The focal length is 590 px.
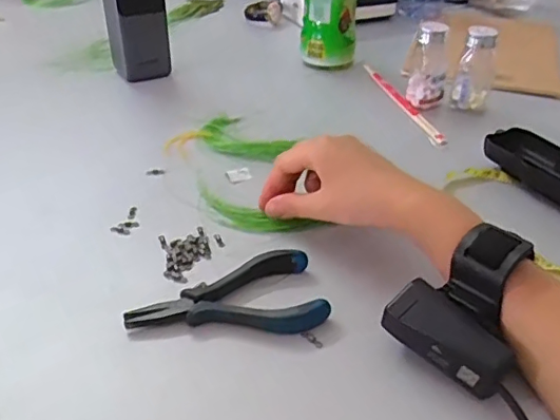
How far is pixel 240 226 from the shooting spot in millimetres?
448

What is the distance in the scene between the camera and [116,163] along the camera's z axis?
513 millimetres

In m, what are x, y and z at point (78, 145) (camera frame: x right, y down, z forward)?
(-0.183, -0.059, 0.549)

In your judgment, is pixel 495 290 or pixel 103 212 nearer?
pixel 495 290

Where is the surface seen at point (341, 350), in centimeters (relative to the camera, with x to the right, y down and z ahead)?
(3.6, 8.4, 35.1)

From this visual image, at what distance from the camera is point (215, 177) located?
49.6 centimetres

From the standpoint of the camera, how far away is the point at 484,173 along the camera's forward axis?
500 mm

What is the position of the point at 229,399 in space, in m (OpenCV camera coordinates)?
(-0.029, 0.110, 0.346)

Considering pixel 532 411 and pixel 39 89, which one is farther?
pixel 39 89

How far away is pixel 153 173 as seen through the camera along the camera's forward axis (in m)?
0.504

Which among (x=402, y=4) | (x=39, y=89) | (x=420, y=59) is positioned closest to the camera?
(x=420, y=59)

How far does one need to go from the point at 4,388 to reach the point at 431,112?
1.491ft

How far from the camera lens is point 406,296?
340 mm

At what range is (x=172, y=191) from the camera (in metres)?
0.481

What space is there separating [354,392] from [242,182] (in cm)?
21.1

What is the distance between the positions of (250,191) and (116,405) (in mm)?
204

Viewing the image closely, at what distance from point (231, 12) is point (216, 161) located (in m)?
0.415

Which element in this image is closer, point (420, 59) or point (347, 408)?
point (347, 408)

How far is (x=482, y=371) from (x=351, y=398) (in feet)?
0.253

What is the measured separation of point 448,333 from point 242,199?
0.682 feet

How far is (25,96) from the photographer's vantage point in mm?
645

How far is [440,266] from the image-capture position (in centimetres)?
36.1

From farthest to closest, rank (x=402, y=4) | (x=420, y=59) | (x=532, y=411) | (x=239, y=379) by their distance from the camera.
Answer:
(x=402, y=4), (x=420, y=59), (x=239, y=379), (x=532, y=411)
